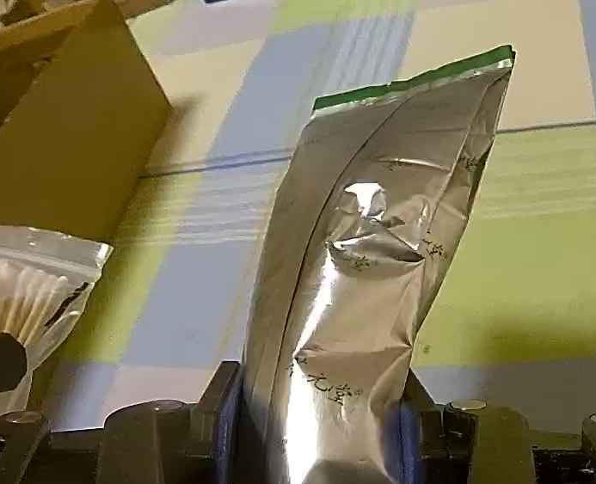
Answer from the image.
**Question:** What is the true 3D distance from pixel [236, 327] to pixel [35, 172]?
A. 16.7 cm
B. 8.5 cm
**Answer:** A

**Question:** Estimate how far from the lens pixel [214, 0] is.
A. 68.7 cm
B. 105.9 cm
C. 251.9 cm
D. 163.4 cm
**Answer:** A

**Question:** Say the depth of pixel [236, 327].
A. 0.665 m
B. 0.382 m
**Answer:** B

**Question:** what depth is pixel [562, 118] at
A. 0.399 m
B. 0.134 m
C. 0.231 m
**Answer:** A

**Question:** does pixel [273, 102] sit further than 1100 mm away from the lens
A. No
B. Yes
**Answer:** A

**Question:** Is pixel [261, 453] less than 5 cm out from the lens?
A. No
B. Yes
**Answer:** A

